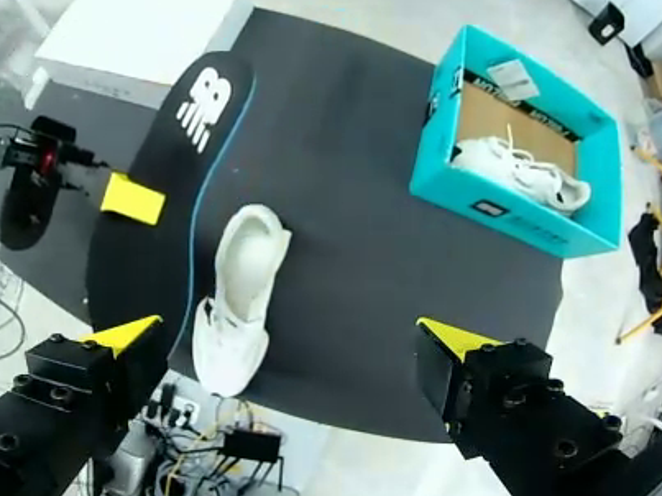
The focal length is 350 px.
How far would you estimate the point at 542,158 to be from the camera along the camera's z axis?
638mm

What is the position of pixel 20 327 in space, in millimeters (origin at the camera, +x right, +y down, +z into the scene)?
(-1375, 431, 1082)

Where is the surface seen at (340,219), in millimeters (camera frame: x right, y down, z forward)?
(16, -47, 568)

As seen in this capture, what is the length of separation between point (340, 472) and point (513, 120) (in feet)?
4.48

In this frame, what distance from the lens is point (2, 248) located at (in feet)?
1.53

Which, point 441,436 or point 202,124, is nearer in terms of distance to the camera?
point 202,124

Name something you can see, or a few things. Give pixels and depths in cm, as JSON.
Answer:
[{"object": "insole", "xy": [178, 160], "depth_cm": 21.4}, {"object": "shoe", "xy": [242, 291], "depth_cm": 44.4}]

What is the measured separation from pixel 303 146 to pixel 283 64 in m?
0.18

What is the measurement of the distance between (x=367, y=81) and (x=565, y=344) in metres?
1.67

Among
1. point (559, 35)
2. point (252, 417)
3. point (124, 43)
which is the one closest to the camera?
point (124, 43)

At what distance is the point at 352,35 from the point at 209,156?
22.02 inches

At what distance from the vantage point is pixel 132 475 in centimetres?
82.3

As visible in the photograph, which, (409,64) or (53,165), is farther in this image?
(409,64)

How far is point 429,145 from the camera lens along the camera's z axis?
1.758 feet

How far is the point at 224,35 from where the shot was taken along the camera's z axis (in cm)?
51.7

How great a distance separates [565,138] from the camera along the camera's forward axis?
0.65 metres

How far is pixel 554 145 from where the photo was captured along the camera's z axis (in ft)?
2.12

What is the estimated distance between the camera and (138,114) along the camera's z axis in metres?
0.54
